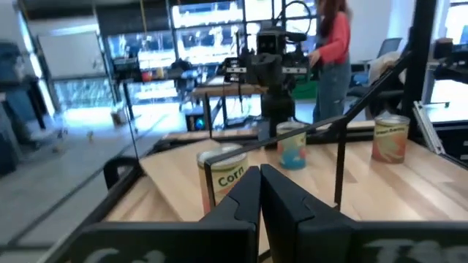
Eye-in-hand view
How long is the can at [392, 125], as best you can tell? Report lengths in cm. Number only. 10.8
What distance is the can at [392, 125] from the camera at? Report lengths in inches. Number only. 20.3
